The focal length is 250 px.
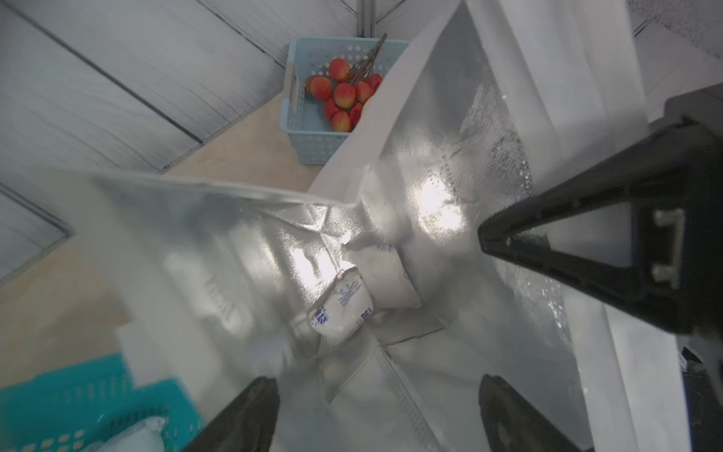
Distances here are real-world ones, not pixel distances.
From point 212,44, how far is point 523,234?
505 millimetres

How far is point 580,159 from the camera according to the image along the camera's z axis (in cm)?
9.5

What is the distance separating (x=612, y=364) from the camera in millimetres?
116

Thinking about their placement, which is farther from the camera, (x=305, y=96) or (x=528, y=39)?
(x=305, y=96)

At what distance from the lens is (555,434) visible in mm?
64

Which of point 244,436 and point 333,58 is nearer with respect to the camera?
point 244,436

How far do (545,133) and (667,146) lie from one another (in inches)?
1.65

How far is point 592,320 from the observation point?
11.2 cm

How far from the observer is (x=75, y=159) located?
0.342 metres

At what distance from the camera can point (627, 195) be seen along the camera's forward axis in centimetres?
7.1

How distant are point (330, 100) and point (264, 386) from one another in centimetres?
45.6

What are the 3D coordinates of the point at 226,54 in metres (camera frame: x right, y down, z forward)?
(-0.234, -0.281, 0.415)

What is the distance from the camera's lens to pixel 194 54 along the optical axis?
0.384m

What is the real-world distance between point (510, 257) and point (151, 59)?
0.497 metres

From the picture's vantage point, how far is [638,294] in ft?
0.278

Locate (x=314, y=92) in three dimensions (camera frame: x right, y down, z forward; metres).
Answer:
(-0.094, -0.238, 0.444)

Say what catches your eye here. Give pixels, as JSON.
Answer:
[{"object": "ice pack", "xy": [342, 309]}, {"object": "delivery bag", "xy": [430, 136]}]

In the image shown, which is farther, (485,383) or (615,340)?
(615,340)
